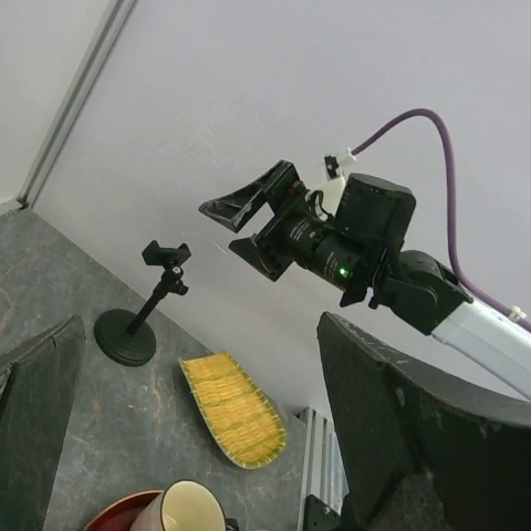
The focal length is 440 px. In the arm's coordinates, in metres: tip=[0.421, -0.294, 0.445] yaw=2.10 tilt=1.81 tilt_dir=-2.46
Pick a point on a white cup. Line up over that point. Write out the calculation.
White cup: at (185, 508)
Going straight down, the gripper lands: below the picture
Gap right in the picture ≈ 0.193 m
Gap up in the picture ≈ 0.141 m
Picture right, in the arm's axes = (cos(yaw), sin(yaw)) = (cos(2.10), sin(2.10)) = (-0.505, 0.863)
Picture up, in the arm's axes = (-sin(yaw), cos(yaw)) = (-0.863, -0.505)
Move = gap right × picture right + gap up × picture up = 0.193 × (-0.505, 0.863) + 0.141 × (-0.863, -0.505) = (-0.219, 0.095) m
Goal = tip + move = (0.421, -0.294) + (-0.219, 0.095) = (0.202, -0.199) m
Distance to move = √((-0.219)² + 0.095²) = 0.239 m
Lined up to begin with (within 0.02 m)? 0.239 ≥ 0.02, so no
